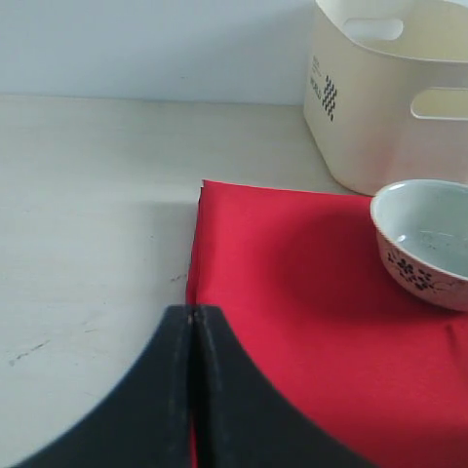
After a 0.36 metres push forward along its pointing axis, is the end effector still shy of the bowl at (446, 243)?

No.

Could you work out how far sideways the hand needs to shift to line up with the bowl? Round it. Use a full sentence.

The side offset from the fingertips to the bowl works out to 0.19 metres to the right.

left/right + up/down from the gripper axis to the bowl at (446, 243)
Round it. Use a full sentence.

The sideways and vertical offset from the gripper's axis to the bowl at (446, 243) is 0.19 metres to the right and 0.08 metres down.

